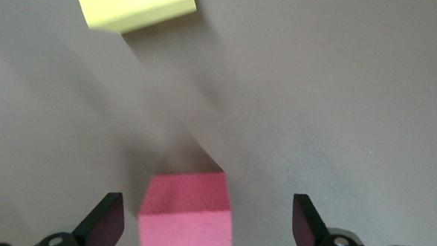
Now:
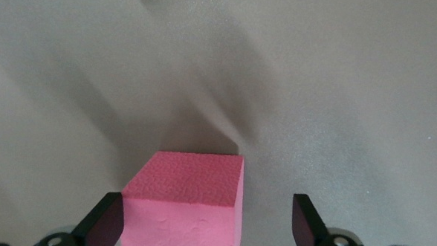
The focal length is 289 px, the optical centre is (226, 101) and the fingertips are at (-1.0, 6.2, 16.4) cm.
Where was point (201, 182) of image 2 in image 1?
[200, 196]
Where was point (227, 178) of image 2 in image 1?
[218, 191]
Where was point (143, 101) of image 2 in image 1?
[139, 135]
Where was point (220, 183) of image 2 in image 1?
[214, 195]
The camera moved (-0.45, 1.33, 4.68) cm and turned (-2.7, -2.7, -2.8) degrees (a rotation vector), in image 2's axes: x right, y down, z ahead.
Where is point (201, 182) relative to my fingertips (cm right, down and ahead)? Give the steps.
In image 1: (200, 196)
Lens distortion: small
Corrected for the turn = (200, 196) rotated by (2.7, 2.7, 2.8) degrees = (210, 180)
Parallax in x = 210 - 201 = 9 px, too small to triangulate
Estimated depth ≈ 16.1 cm
Right of the camera = (x - centre x) · depth / focal length = (201 - 226) · 16.1 / 289 = -1.4 cm
Down from the camera = (y - centre y) · depth / focal length = (182 - 101) · 16.1 / 289 = 4.5 cm
Offset = (right, down, depth) - fingertips = (-1.4, 4.5, 16.1) - (-1.0, 6.2, 16.4) = (-0.4, -1.7, -0.3) cm
If I closed now, would that point be between the fingertips? maybe
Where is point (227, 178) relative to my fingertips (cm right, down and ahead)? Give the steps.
In image 1: (218, 191)
Lens distortion: small
Corrected for the turn = (218, 191) rotated by (2.7, 2.7, 2.8) degrees = (228, 176)
Parallax in y = 176 - 178 = -2 px, too small to triangulate
Estimated depth ≈ 16.6 cm
Right of the camera = (x - centre x) · depth / focal length = (227 - 226) · 16.6 / 289 = 0.1 cm
Down from the camera = (y - centre y) · depth / focal length = (178 - 101) · 16.6 / 289 = 4.4 cm
Offset = (right, down, depth) - fingertips = (0.1, 4.4, 16.6) - (-1.0, 6.2, 16.4) = (1.1, -1.8, 0.2) cm
If I closed now, would that point be between the fingertips? maybe
